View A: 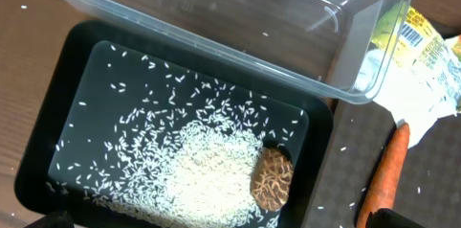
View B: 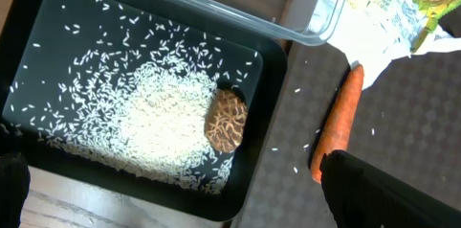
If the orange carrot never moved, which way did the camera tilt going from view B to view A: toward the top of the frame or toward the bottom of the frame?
toward the top of the frame
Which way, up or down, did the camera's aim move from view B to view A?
up
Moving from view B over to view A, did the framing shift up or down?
up
